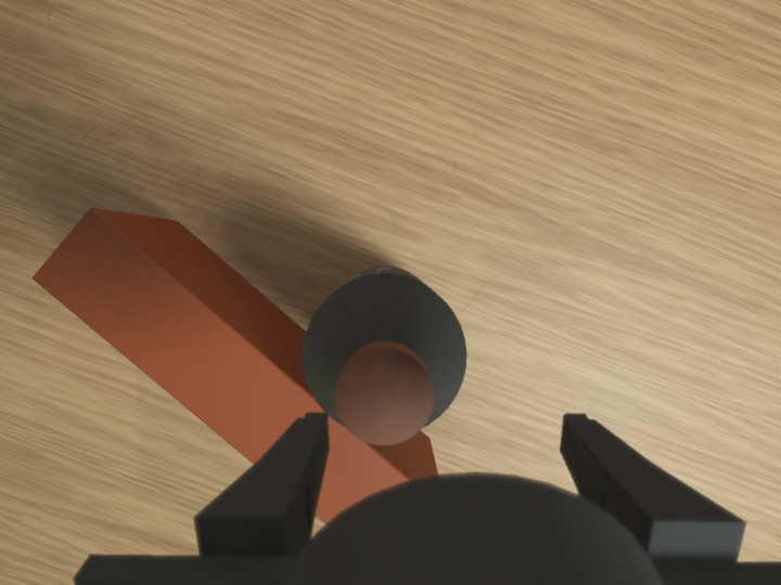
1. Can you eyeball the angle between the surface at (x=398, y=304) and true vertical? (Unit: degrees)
27
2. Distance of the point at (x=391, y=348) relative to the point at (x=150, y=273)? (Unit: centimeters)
15.2
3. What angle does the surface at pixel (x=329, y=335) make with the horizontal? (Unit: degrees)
63
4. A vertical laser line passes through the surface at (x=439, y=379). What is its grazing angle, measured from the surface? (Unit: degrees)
27
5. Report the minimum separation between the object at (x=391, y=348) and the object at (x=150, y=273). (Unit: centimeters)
0.9
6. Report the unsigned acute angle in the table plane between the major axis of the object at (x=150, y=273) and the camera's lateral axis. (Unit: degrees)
41
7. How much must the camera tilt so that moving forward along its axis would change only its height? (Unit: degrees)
4
